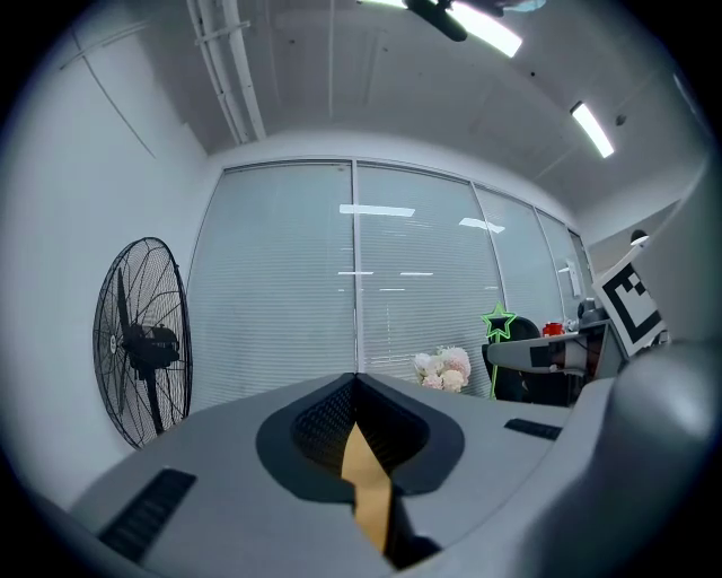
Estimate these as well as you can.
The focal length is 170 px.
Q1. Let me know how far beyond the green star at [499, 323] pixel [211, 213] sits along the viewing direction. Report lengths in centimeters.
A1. 30.0 centimeters

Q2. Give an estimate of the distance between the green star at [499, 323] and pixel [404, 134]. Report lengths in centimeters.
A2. 190.4 centimeters

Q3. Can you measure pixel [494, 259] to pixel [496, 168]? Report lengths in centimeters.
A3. 142.7 centimeters

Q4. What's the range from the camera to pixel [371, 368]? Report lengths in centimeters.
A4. 86.2 centimeters

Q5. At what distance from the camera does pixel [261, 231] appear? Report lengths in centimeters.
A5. 97.5 centimeters

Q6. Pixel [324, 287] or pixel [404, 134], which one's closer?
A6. pixel [324, 287]

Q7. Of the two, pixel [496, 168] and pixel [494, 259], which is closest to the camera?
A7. pixel [494, 259]

